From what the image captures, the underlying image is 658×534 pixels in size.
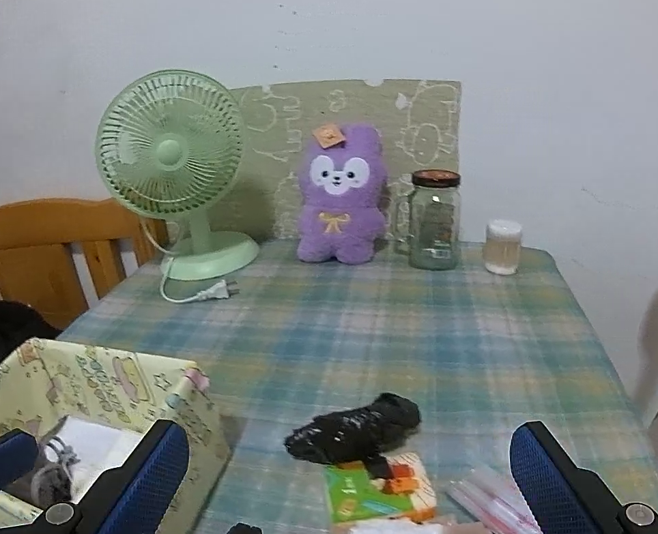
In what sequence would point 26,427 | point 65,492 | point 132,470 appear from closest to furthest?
point 132,470
point 65,492
point 26,427

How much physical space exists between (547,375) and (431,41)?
51.6 centimetres

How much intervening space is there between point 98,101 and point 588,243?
98.0 centimetres

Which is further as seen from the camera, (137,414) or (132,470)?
(137,414)

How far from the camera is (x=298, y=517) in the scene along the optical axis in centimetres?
25.9

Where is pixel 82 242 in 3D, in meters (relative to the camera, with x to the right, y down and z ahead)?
(-0.555, -0.067, 0.831)

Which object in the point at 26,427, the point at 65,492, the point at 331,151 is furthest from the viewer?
the point at 331,151

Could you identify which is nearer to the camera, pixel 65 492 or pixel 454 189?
pixel 65 492

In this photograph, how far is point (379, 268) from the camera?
631 millimetres

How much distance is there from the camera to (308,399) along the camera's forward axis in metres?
0.376

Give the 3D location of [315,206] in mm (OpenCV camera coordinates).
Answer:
(-22, -93, 638)

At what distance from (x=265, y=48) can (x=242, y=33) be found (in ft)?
0.171

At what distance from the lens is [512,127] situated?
0.613 m

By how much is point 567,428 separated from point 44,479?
43.2 centimetres

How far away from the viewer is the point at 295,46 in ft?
2.059

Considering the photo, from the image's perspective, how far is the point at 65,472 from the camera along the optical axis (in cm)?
25.2

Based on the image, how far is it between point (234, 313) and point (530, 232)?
50.6cm

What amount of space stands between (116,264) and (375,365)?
0.680 metres

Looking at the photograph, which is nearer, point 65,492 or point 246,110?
point 65,492

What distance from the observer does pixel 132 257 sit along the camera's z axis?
847 mm

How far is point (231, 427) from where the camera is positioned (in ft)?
1.137

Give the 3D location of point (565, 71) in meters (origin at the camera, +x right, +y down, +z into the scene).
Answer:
(0.375, -0.330, 0.552)

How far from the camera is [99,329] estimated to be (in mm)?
516
